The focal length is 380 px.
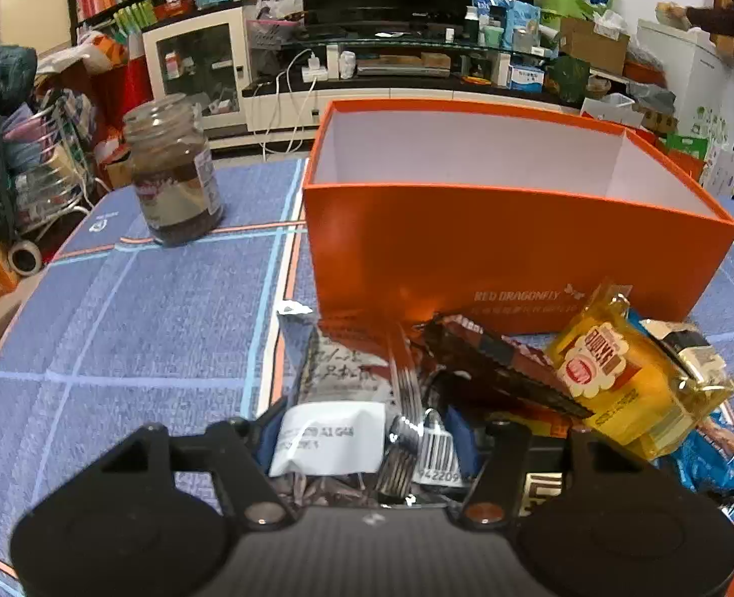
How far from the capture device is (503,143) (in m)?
0.301

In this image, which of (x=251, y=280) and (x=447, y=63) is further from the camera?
(x=447, y=63)

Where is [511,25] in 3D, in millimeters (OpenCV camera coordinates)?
(571, -1110, 1132)

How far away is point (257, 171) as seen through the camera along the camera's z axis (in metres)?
0.420

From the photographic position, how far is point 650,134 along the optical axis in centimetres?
113.3

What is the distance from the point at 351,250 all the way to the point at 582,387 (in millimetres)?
121

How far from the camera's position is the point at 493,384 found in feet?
0.416

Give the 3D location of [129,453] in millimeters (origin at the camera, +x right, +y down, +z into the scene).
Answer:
(-59, 37, 73)

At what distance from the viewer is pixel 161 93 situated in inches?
52.27

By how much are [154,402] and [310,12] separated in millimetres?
1743

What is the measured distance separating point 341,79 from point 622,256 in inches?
54.76

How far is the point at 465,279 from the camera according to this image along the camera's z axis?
19.2cm

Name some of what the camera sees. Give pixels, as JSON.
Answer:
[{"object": "silver snack packet", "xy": [340, 391]}]

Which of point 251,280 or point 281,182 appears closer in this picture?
point 251,280

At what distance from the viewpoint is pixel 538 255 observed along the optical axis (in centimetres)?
18.1

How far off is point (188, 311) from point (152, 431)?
18.9 cm

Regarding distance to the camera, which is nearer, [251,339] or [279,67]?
[251,339]

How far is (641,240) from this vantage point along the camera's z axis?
17.4cm
